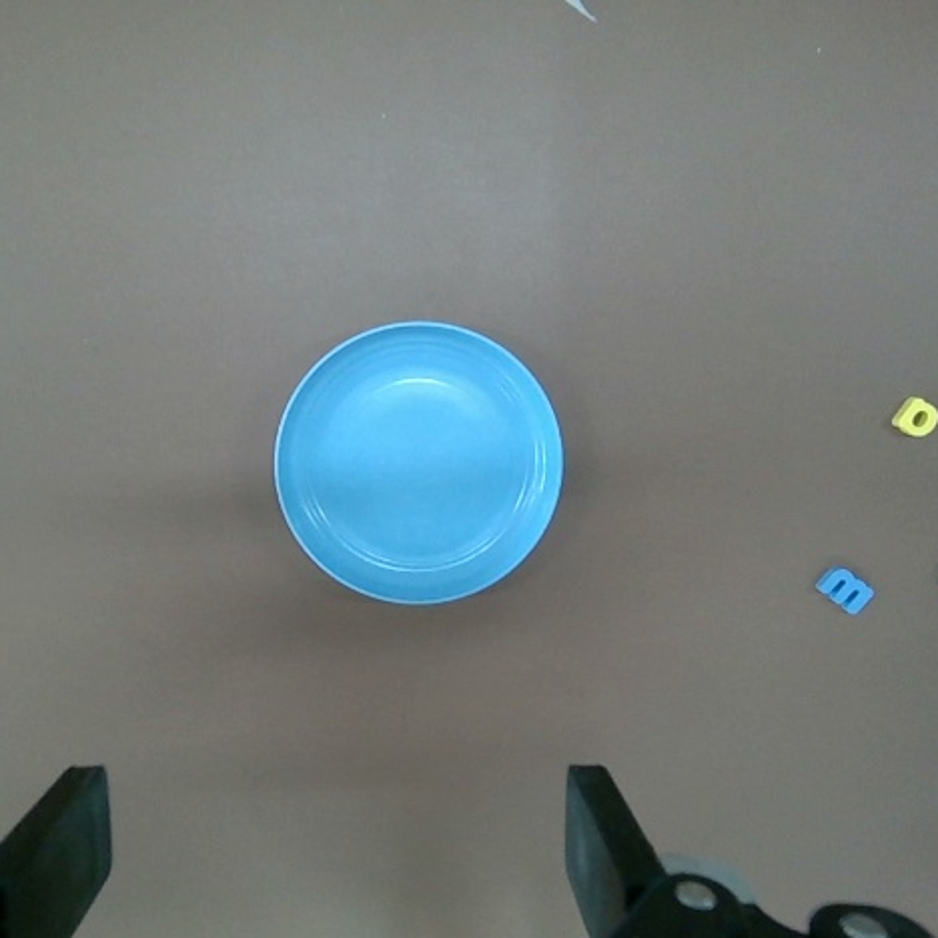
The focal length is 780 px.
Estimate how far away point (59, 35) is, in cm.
49.4
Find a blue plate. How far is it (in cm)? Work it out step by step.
Location: (417, 461)
Endpoints: (317, 361), (520, 564)
Apparent size = sqrt((520 - 317)**2 + (564 - 361)**2) = 287 px
Physical size ~ 19.7 cm
Distance = focal length * physical size / apparent size = 780 * 19.7 / 287 = 53.5 cm
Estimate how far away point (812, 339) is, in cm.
53.7
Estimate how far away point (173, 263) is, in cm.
52.4
